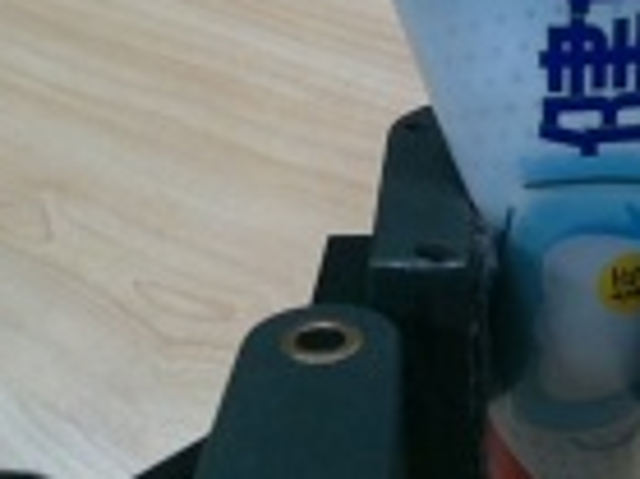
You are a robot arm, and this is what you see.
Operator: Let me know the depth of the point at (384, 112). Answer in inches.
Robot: roughly 15 inches
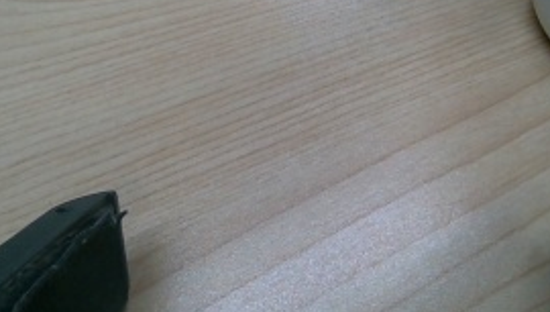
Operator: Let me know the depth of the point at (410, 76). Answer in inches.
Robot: roughly 5 inches
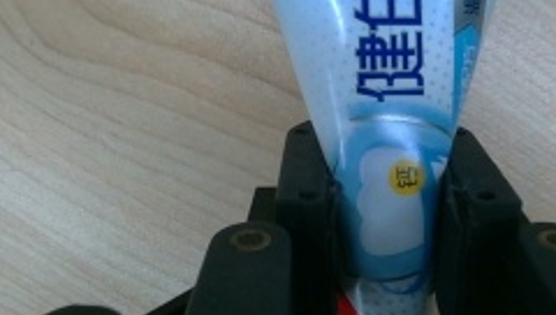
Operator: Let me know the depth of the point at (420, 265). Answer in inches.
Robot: roughly 3 inches
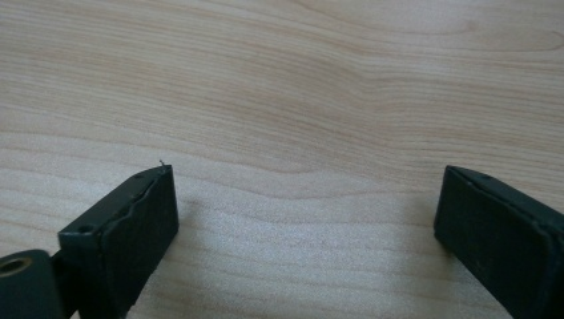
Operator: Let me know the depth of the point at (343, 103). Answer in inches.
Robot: roughly 5 inches
